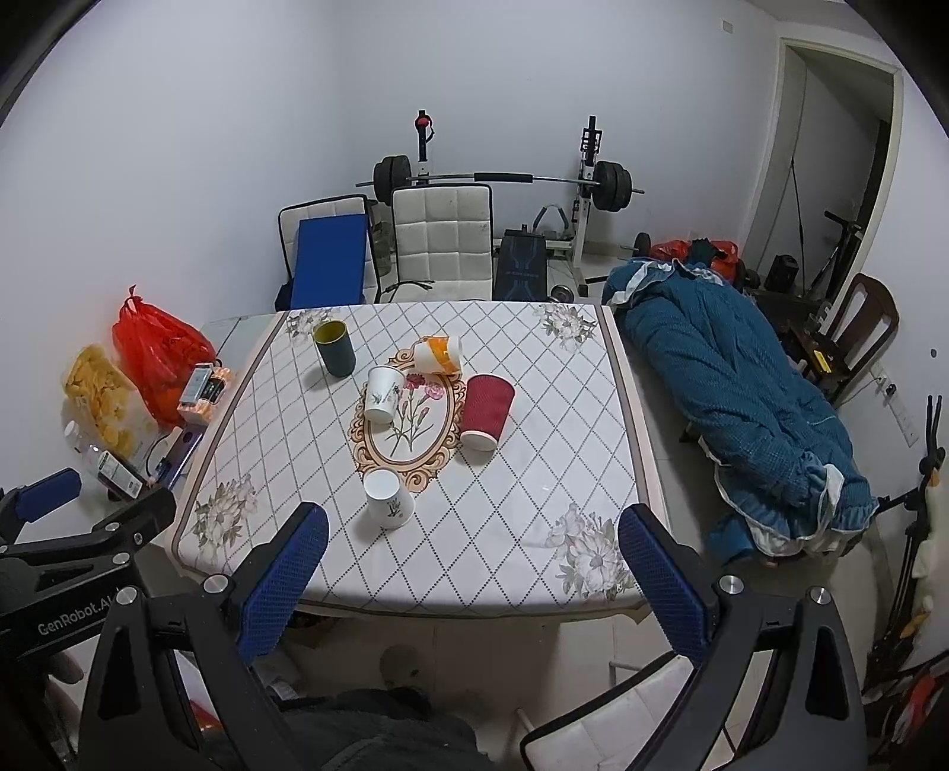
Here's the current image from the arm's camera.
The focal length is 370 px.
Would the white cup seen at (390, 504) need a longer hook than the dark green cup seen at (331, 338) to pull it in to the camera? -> no
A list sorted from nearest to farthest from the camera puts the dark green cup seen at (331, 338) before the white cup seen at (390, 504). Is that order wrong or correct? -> wrong
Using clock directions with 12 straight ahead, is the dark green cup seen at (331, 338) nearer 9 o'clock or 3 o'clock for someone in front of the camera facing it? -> 3 o'clock
